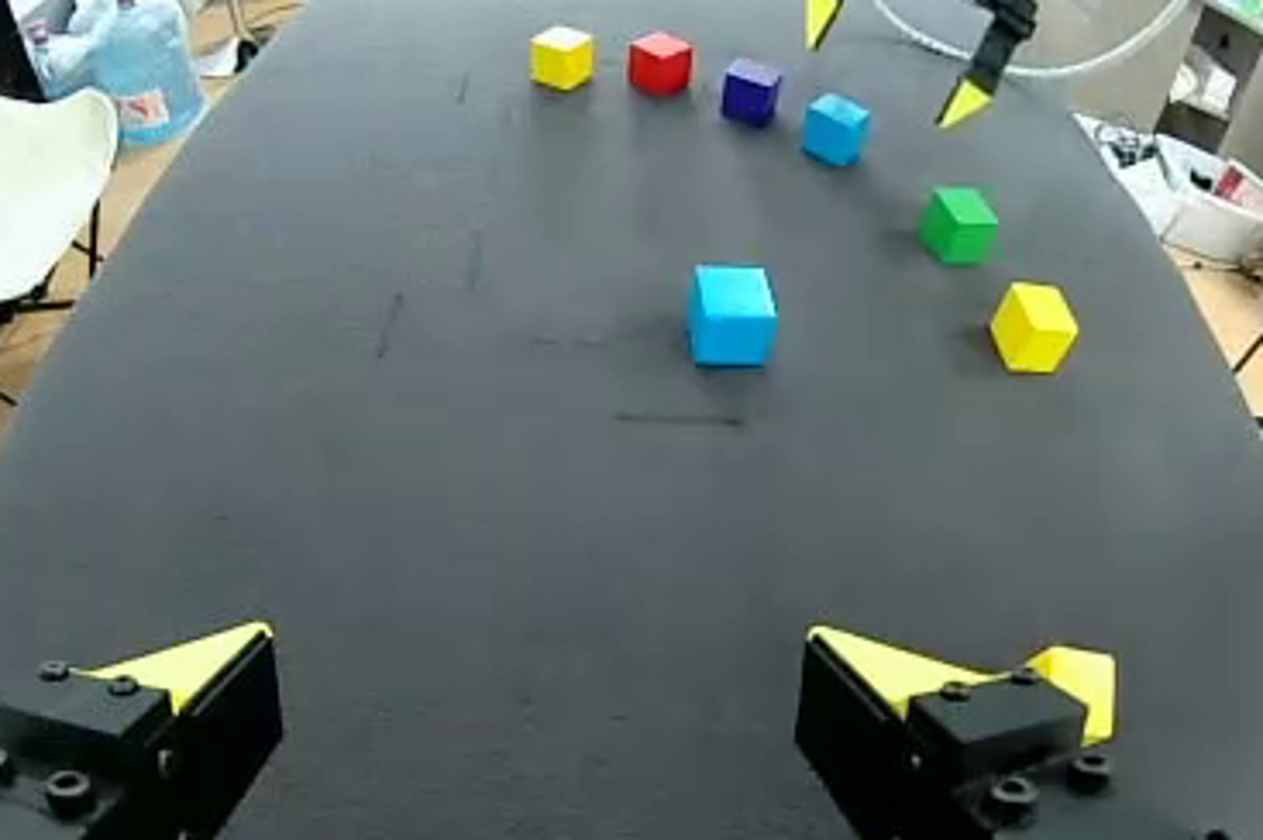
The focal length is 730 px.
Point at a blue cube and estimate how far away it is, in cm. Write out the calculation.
Location: (734, 308)
Edge pixels: (733, 266), (733, 366)
Span in pixels = 366 - 266 = 100 px
Physical span ≈ 4.2 cm
Distance from the camera = focal length × physical span / span in pixels = 730 × 4.2 / 100 = 30.7 cm
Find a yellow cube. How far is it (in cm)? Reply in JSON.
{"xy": [1034, 325], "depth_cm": 27.5}
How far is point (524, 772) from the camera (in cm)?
20.0
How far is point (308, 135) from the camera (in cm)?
43.0
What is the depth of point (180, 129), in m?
1.83
